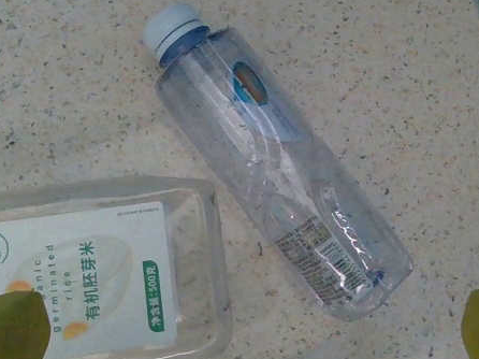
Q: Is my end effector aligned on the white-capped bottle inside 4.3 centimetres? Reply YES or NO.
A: YES
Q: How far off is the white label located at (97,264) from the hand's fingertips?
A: About 11.0 centimetres
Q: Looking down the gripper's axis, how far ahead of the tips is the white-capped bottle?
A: About 10.7 centimetres
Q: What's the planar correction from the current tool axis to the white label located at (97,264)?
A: Left 6.6 centimetres, then down 5.0 centimetres
